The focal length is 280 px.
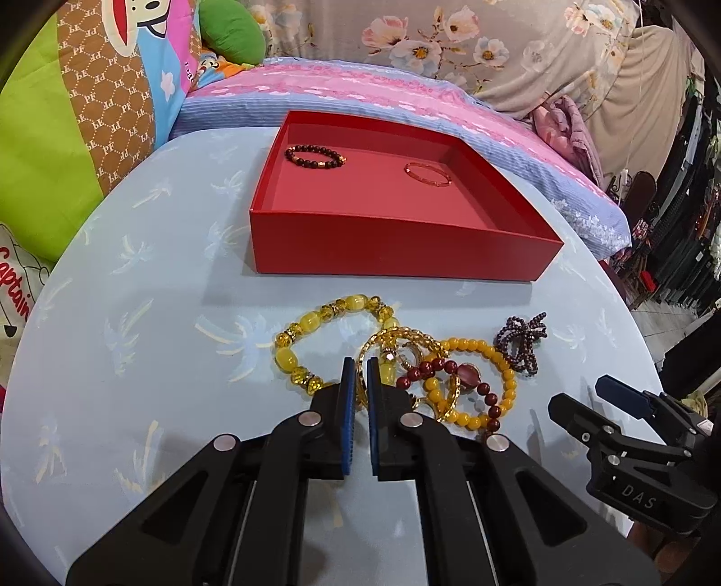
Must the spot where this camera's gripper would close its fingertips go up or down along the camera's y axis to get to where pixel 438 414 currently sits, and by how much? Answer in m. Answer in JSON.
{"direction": "down", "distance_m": 0.030}

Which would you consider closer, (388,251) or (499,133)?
(388,251)

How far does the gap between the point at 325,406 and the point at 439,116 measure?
0.609m

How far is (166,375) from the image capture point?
0.118 metres

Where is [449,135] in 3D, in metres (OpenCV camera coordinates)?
(0.124, -0.219, 0.329)

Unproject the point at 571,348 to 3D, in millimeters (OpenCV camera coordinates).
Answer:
(181, 48, 184)

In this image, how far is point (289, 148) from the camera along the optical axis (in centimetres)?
29.2

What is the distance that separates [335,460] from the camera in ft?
0.207

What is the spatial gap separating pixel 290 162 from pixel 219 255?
159 mm

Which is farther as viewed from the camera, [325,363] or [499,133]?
[499,133]

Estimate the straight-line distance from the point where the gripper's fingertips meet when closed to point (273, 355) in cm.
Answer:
4.8

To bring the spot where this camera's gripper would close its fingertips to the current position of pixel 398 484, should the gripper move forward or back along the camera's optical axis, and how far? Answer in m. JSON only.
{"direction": "back", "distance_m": 0.021}

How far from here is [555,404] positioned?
0.412 ft

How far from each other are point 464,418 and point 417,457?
0.084 meters

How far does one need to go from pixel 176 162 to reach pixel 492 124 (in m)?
0.812

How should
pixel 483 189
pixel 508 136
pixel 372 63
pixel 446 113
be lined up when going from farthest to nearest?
pixel 372 63 → pixel 508 136 → pixel 446 113 → pixel 483 189

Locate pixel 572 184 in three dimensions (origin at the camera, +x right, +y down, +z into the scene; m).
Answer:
(0.532, -0.272, 0.504)

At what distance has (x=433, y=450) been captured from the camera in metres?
0.062

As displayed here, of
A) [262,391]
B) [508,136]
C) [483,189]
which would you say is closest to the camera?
[262,391]

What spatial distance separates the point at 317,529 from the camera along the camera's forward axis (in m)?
0.089

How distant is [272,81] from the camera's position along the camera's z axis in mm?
469

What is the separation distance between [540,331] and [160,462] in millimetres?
253

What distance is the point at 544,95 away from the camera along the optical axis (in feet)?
2.651

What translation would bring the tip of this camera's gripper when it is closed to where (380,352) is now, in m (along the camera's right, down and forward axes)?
(0.011, -0.001, 0.024)

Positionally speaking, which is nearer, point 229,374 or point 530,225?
point 229,374

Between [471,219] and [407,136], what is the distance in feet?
0.508

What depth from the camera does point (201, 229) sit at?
191 mm
